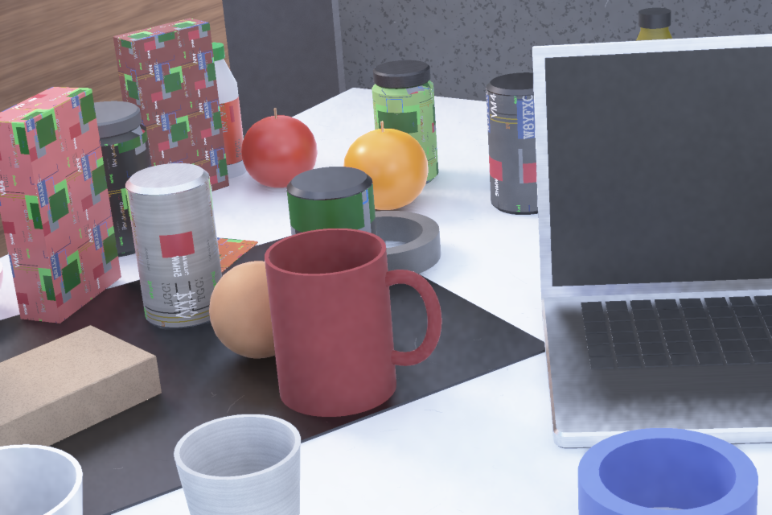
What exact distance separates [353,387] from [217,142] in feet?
1.709

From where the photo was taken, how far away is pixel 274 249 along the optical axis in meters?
0.964

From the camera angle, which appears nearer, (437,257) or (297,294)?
(297,294)

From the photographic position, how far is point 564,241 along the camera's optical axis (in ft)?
3.526

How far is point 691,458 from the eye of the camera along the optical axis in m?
0.804

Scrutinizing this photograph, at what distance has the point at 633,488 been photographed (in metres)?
0.817

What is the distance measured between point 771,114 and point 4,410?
1.985 feet

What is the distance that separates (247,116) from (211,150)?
7.200 ft

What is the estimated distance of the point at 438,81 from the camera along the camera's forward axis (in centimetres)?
166.6

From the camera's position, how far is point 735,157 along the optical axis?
1052mm

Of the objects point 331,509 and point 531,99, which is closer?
point 331,509

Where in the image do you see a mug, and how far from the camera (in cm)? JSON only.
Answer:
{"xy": [338, 321], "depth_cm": 92.3}

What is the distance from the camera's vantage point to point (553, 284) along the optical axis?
1.082m

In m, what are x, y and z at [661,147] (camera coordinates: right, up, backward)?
(0.213, 0.085, -1.056)

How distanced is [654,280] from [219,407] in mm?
356

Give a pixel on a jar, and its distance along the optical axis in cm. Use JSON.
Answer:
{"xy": [407, 105], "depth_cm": 134.0}

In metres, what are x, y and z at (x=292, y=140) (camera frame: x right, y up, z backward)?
(-0.094, 0.117, -1.367)

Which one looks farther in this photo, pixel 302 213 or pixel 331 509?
pixel 302 213

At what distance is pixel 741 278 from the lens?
106.9 centimetres
